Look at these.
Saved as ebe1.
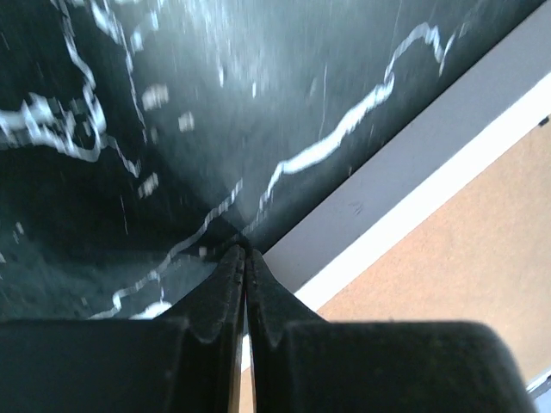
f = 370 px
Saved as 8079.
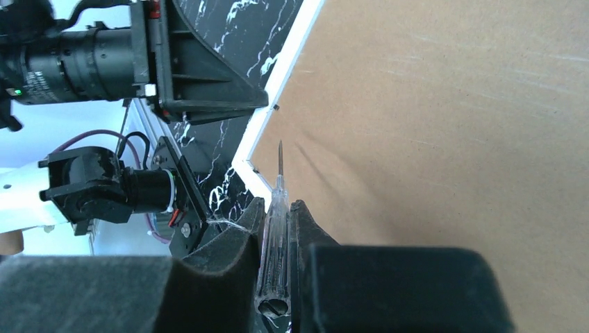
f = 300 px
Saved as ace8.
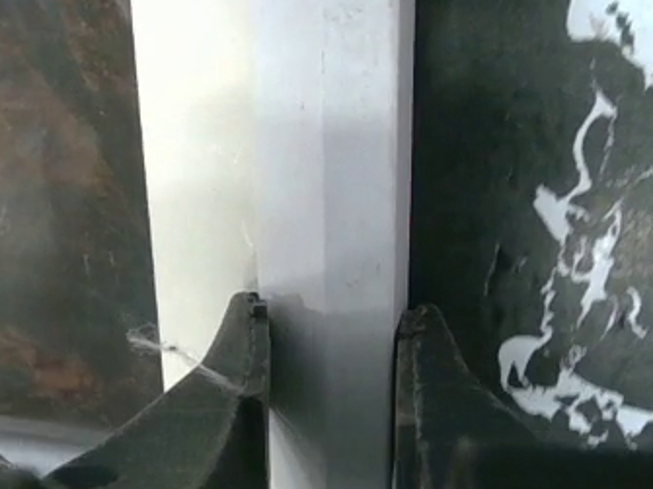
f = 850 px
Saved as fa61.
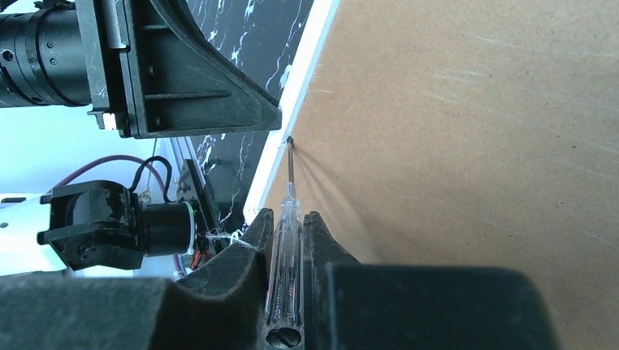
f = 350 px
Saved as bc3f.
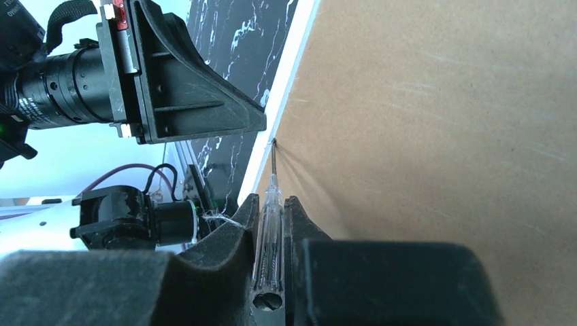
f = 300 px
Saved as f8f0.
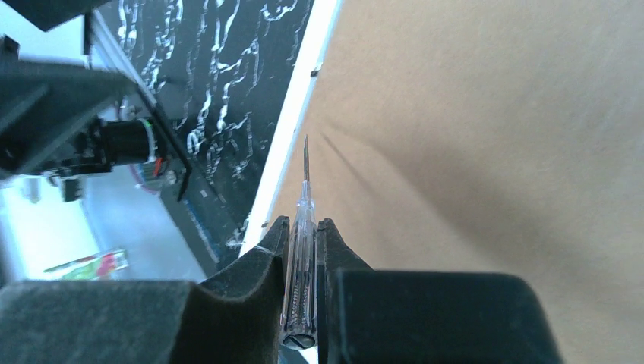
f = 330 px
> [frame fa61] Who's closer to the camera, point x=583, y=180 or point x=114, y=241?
point x=583, y=180
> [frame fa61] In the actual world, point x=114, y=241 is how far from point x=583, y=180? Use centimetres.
37.6
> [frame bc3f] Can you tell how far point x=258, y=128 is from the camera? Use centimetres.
21.9
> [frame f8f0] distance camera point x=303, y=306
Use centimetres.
10.1
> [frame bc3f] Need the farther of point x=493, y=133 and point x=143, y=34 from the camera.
point x=143, y=34
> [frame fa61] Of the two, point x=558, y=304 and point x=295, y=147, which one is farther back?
point x=295, y=147
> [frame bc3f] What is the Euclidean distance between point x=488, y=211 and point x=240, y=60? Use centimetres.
28.6
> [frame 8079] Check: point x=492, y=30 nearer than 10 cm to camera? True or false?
false
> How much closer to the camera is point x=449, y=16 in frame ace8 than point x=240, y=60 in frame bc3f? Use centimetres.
18.9
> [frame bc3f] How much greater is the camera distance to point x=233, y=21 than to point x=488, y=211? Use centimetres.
24.2
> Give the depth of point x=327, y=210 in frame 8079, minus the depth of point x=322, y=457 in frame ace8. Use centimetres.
8.0
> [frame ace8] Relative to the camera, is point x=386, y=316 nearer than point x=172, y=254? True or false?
true
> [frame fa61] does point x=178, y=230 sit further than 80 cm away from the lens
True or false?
false
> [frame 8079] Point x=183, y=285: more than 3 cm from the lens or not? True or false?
true
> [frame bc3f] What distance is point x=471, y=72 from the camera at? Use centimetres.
10.2
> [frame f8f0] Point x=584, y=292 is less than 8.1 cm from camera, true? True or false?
false
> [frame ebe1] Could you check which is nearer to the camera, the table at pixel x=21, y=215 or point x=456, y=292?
table at pixel x=21, y=215
